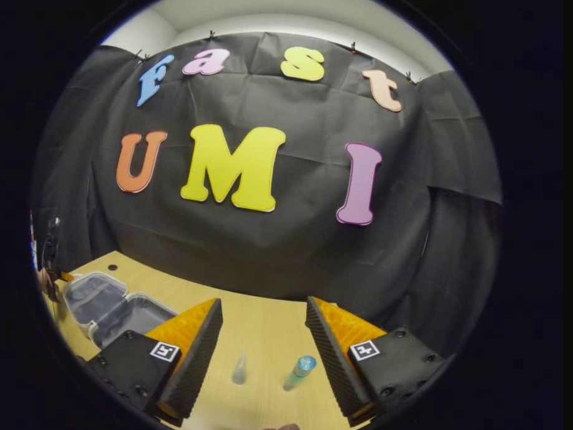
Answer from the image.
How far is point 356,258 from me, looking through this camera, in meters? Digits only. 0.75
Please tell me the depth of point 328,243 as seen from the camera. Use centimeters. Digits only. 74
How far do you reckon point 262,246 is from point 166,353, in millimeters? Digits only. 667
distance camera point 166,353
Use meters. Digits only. 0.06
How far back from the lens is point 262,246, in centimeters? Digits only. 72
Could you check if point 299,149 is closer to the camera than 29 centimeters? no
